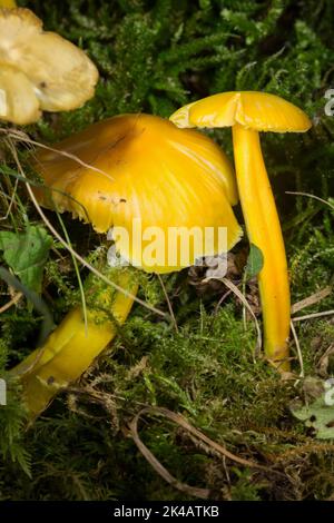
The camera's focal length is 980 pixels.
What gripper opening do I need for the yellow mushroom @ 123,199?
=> 45 mm
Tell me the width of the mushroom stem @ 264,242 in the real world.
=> 7 mm
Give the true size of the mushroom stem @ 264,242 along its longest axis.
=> 57 mm
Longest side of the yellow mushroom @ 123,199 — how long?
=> 72 mm
